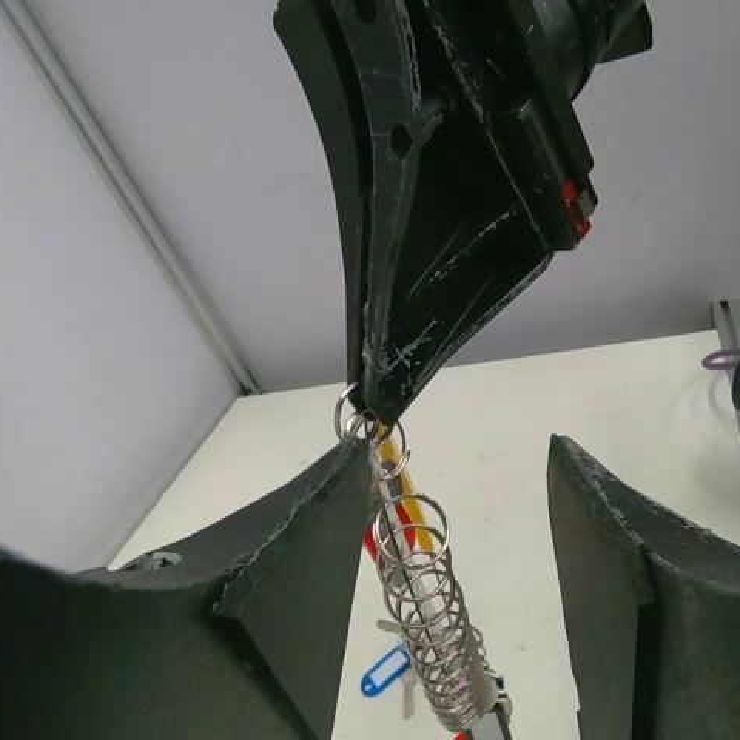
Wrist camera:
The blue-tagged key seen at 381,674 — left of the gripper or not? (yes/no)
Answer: yes
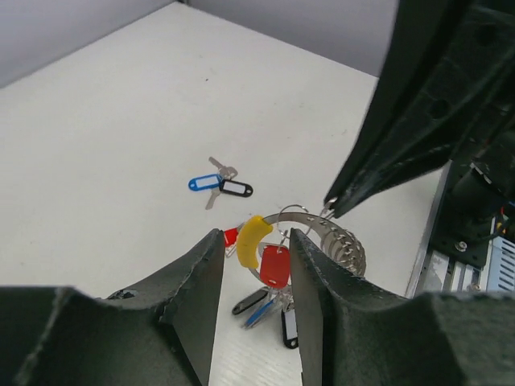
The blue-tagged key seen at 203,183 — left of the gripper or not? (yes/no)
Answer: yes
